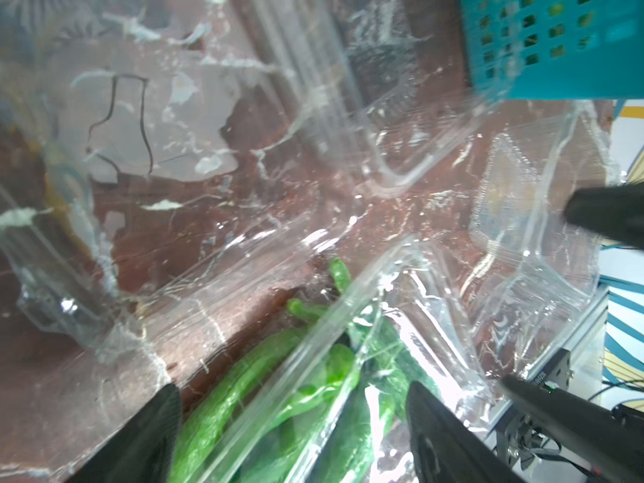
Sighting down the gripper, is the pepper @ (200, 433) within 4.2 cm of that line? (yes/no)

No.

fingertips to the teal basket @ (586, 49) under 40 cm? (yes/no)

Yes.

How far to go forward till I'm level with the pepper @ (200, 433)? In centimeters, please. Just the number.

2.0

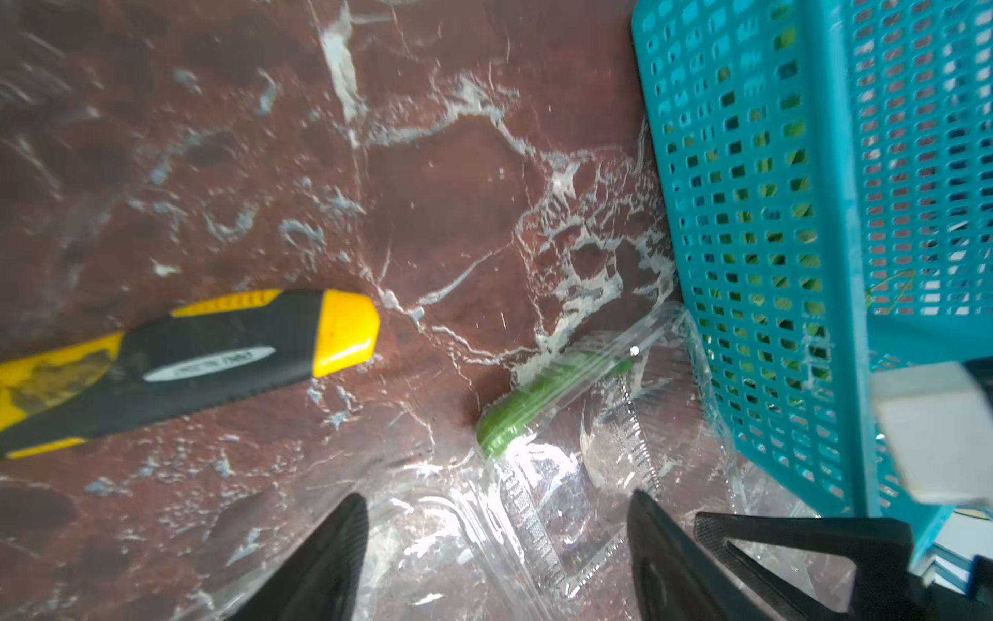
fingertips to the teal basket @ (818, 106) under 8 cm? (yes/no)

No.

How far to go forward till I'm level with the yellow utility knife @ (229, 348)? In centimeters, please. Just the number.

4.2

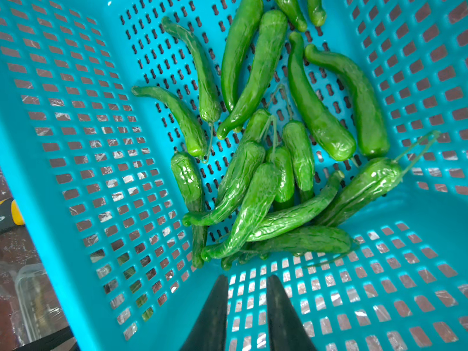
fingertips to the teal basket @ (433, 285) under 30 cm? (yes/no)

Yes.

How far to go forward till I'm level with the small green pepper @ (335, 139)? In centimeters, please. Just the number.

8.5

